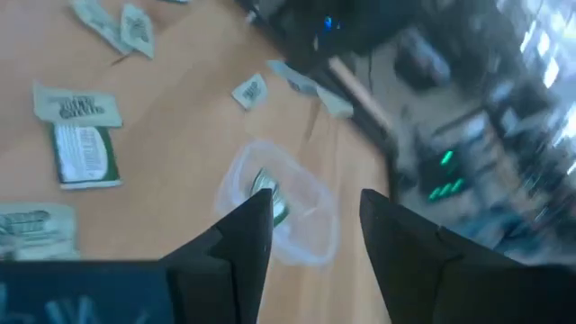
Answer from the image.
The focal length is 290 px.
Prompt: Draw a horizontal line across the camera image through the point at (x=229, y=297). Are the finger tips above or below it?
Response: above

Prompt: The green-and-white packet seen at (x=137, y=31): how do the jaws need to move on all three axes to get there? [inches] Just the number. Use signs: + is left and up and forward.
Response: +6.9, +3.0, +9.7

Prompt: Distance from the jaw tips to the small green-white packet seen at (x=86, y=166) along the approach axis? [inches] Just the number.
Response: 4.4

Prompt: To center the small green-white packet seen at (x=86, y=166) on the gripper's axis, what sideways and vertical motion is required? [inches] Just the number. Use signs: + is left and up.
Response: +6.5, -1.1

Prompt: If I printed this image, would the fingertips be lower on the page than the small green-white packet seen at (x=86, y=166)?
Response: yes

